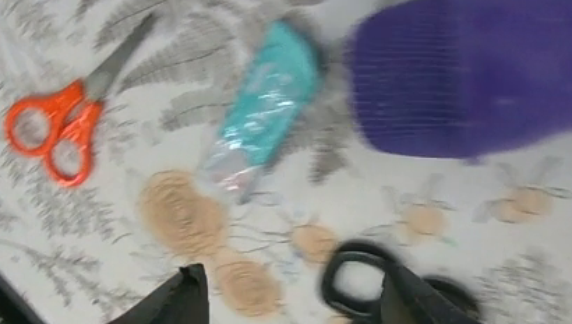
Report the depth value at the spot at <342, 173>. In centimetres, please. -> ~22.0 cm.
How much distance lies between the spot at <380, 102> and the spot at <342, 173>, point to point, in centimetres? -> ~6.4 cm.
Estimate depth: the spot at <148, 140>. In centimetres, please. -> ~24.3 cm.
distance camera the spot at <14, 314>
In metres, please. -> ~0.312 m.
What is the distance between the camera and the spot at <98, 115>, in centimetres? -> ~24.6 cm.
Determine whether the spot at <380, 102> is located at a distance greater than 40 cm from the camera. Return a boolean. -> False
